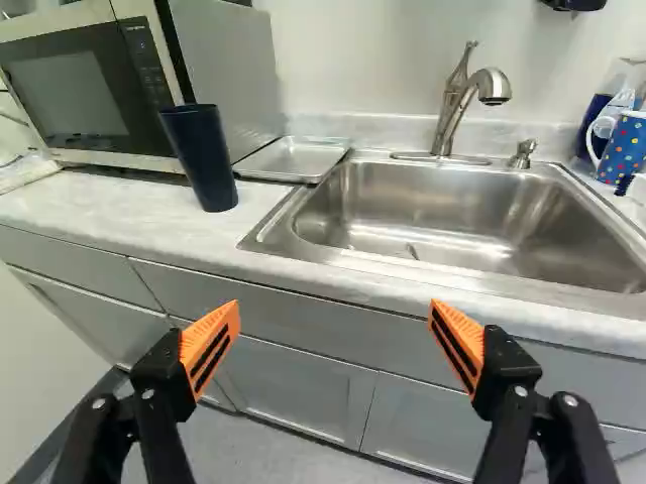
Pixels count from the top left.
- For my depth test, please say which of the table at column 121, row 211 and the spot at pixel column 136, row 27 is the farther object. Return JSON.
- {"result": "table at column 121, row 211"}
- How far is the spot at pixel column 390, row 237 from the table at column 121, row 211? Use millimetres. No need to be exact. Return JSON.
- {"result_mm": 642}
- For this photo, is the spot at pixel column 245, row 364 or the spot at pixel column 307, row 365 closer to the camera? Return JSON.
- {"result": "spot at pixel column 307, row 365"}
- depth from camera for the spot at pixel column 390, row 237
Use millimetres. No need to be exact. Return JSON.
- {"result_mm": 726}
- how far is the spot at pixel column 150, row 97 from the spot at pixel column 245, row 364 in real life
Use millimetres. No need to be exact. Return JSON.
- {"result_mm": 595}
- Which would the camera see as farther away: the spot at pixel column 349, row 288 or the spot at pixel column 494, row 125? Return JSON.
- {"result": "spot at pixel column 494, row 125"}
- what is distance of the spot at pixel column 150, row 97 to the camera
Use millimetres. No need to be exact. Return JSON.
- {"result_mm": 433}
